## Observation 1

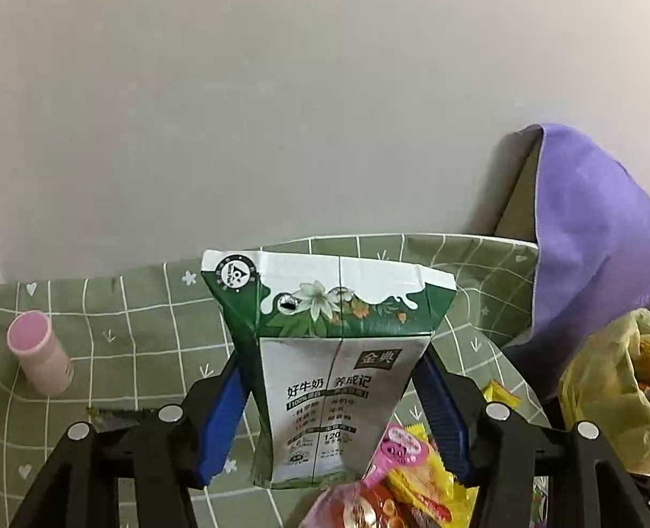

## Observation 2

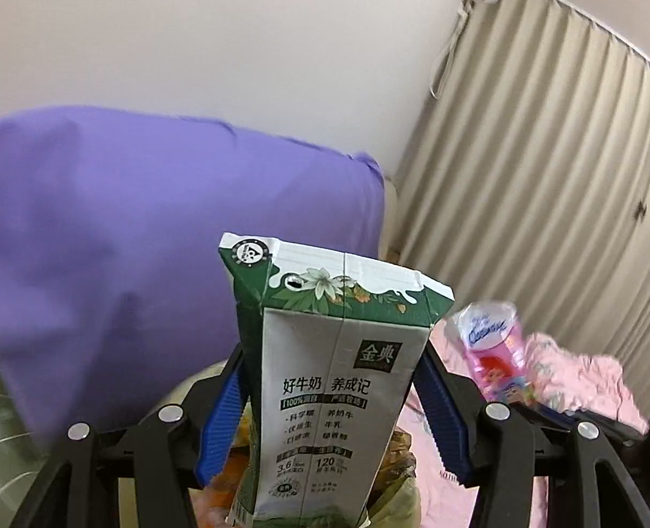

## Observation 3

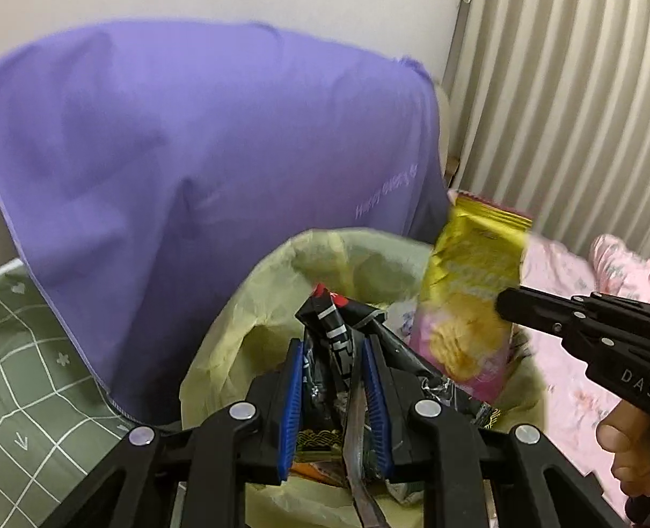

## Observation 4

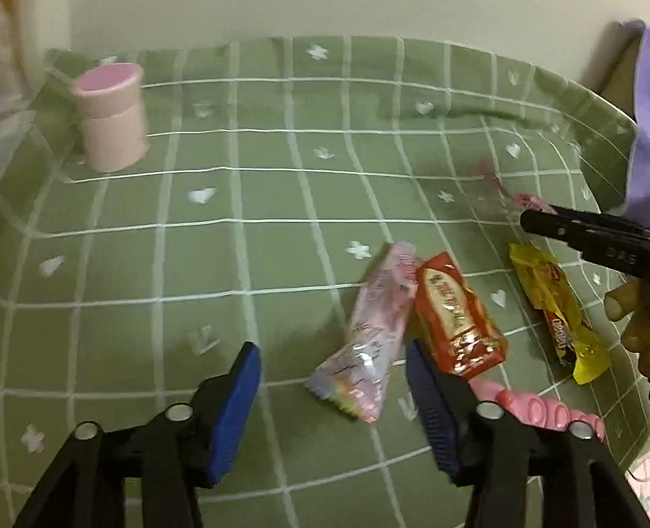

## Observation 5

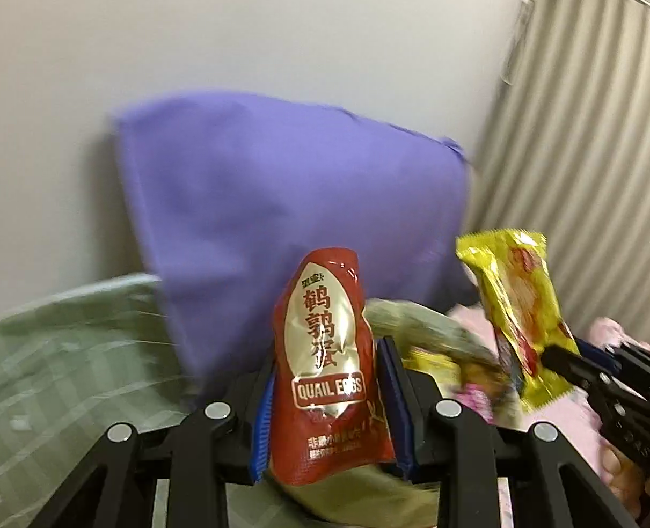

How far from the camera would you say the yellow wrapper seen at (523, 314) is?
about 17.8 centimeters
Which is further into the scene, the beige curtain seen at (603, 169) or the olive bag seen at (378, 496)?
the beige curtain
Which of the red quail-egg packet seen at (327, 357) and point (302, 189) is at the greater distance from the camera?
point (302, 189)
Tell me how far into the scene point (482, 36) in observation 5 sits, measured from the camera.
about 91.6 centimeters
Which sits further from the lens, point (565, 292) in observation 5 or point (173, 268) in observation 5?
point (565, 292) in observation 5
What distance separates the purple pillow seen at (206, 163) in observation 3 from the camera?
about 24.1 centimeters
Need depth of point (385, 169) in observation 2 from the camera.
about 152.5 centimeters
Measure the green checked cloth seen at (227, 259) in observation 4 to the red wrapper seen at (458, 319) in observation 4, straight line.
about 13.1 centimeters
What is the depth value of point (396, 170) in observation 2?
about 184.0 centimeters
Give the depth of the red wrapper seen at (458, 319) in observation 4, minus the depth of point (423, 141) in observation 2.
-160.3 centimeters
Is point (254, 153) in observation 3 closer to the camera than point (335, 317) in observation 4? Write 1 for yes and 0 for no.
0
